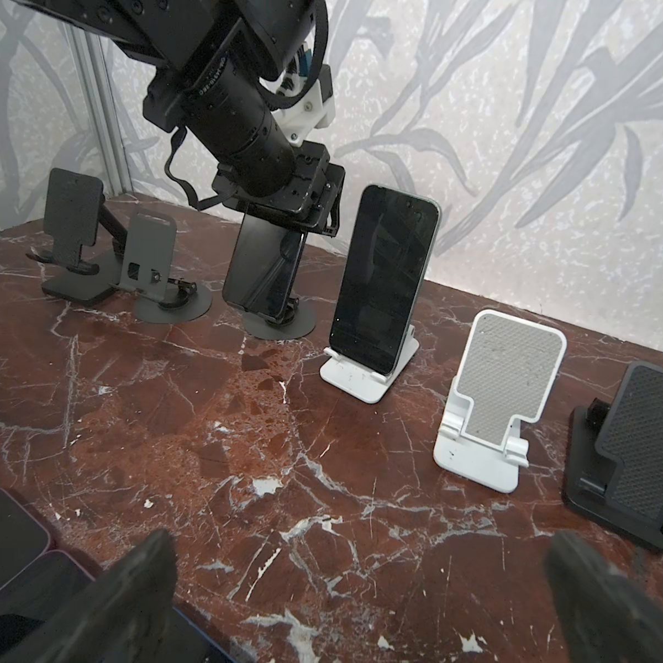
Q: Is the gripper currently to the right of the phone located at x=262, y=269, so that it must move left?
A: yes
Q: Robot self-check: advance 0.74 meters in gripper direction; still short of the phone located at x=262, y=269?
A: no
